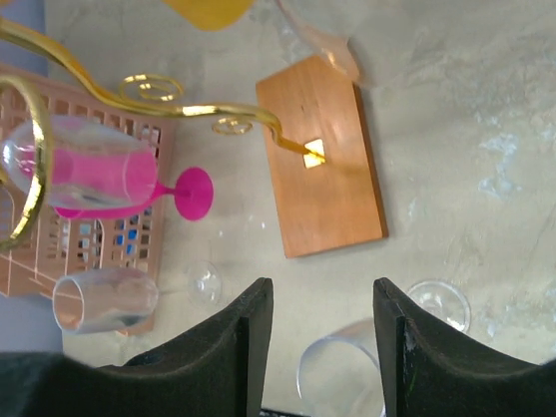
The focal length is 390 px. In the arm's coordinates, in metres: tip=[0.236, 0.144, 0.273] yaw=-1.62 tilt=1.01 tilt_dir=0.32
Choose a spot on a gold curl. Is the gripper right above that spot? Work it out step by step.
Gold curl: at (43, 135)
Going straight down, the gripper lands at: (460, 266)
Gap right in the picture: about -0.040 m
Gap up in the picture: about 0.044 m
Picture right, in the arm's axes = (cos(yaw), sin(yaw)) = (cos(-1.62), sin(-1.62)) = (-0.049, -0.999)
Picture up, in the arm's axes = (-sin(yaw), cos(yaw)) = (0.999, -0.049)
Move = gap right * picture right + gap up * picture up = -0.040 * (-0.049, -0.999) + 0.044 * (0.999, -0.049) = (0.046, 0.038) m
New position = tip + move = (0.236, 0.144) + (0.046, 0.038) = (0.282, 0.182) m
Distance to move = sqrt(0.046^2 + 0.038^2) = 0.060 m
Lined up (within 0.02 m)? 0.060 >= 0.02, so no
